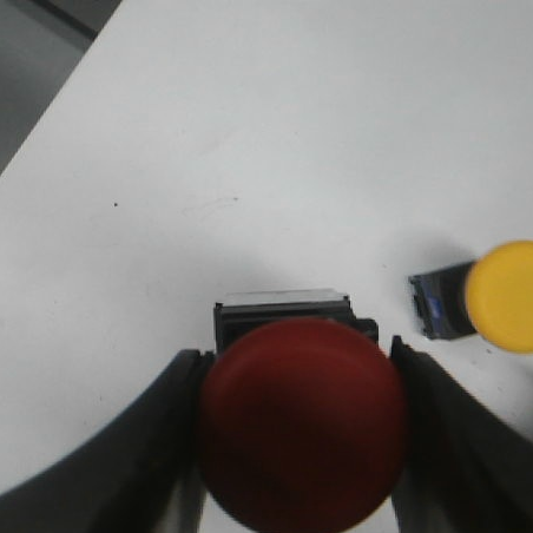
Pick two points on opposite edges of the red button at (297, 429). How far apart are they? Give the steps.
Real size ≈ 3.7 cm
Endpoints: (198, 429), (406, 429)
Size in pixels = 406 - 198 = 208 px
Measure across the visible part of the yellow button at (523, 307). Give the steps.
Real size ≈ 3.6 cm
Endpoints: (523, 241), (523, 351)
Size in pixels = 351 - 241 = 110 px
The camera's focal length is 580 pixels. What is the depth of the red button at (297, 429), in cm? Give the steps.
Distance = focal length * real size / size in pixels = 580 * 3.7 / 208 = 10.3 cm
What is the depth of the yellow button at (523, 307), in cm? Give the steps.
Distance = focal length * real size / size in pixels = 580 * 3.6 / 110 = 19.0 cm
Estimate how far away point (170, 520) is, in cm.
8.8
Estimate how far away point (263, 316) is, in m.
0.139
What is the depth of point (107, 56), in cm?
25.6
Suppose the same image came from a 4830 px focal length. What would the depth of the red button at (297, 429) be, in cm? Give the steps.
Distance = focal length * real size / size in pixels = 4830 * 3.7 / 208 = 85.9 cm
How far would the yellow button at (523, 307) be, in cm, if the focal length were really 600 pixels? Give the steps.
Distance = focal length * real size / size in pixels = 600 * 3.6 / 110 = 19.6 cm
